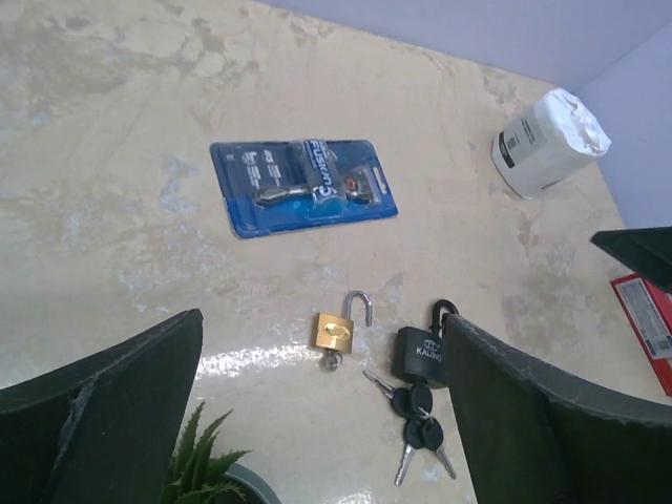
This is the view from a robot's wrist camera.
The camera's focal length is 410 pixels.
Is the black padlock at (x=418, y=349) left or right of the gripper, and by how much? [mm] right 81 mm
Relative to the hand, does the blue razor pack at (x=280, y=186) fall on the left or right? left
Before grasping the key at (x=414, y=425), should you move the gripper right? yep
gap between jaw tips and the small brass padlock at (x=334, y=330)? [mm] about 232 mm
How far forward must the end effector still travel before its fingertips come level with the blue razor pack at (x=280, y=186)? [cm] about 24 cm
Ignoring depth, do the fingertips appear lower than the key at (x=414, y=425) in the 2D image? nope
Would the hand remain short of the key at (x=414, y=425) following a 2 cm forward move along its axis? yep
